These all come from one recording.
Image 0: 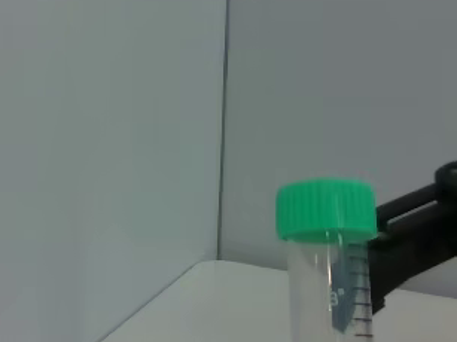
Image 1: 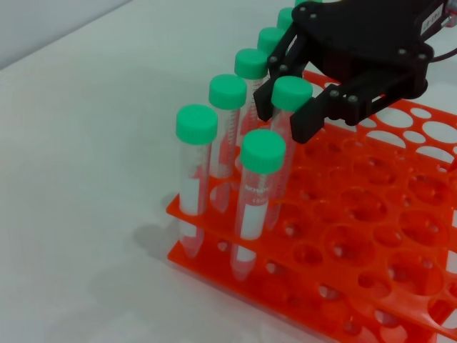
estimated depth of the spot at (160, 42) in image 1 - 19.6in
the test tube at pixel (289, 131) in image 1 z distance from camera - 9.5in
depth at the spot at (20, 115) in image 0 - 20.5in
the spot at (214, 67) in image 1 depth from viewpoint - 18.4in
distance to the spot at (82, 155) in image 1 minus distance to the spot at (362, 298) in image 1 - 5.1in
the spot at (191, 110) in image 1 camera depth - 8.4in
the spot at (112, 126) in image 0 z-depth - 25.0in
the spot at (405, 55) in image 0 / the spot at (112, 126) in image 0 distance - 11.0in
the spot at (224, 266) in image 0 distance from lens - 33.3in
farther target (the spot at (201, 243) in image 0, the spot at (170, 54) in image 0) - the spot at (201, 243) in image 0
